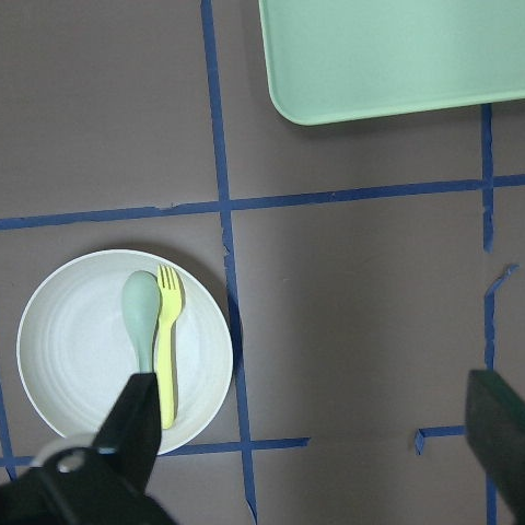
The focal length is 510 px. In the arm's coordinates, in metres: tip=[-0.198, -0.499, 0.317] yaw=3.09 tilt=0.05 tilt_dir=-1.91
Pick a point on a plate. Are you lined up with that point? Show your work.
Plate: at (69, 350)
Going straight down, the gripper lands at: (290, 249)
Error right in the image ~ -0.214 m
Error up in the image ~ -0.094 m
Image right, in the arm's axes = (cos(yaw), sin(yaw)) = (cos(3.09), sin(3.09)) = (-0.999, 0.052)
Image up, in the arm's axes = (-sin(yaw), cos(yaw)) = (-0.052, -0.999)
Move = error right * image right + error up * image up = -0.214 * (-0.999, 0.052) + (-0.094) * (-0.052, -0.999) = (0.219, 0.083) m
New position = tip + move = (-0.198, -0.499) + (0.219, 0.083) = (0.021, -0.416) m
Length of the move = sqrt(0.219**2 + 0.083**2) = 0.234 m
Lined up (within 0.02 m)? 0.234 >= 0.02, so no
